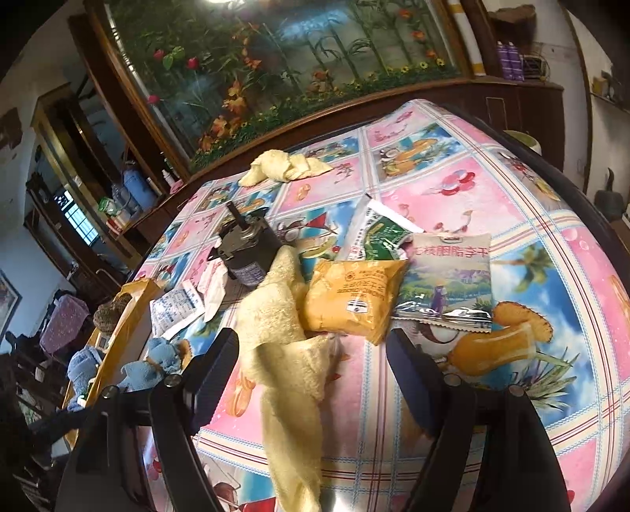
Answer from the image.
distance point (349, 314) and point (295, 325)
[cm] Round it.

~4 centimetres

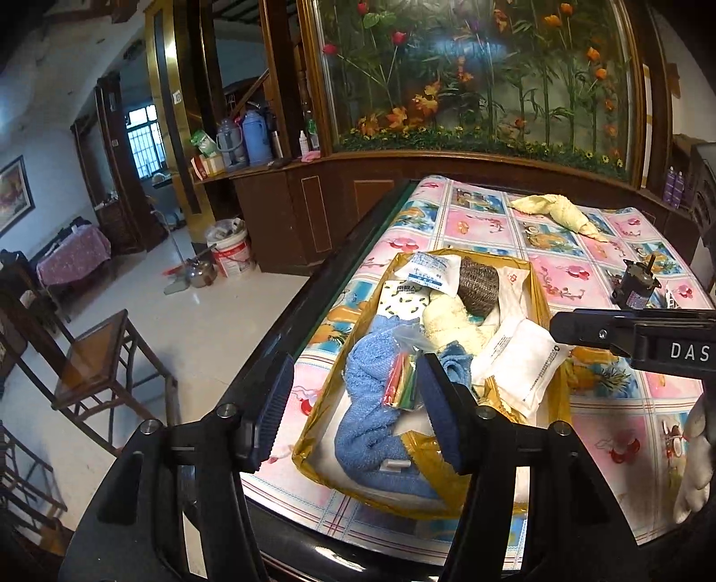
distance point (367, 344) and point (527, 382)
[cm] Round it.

~13 centimetres

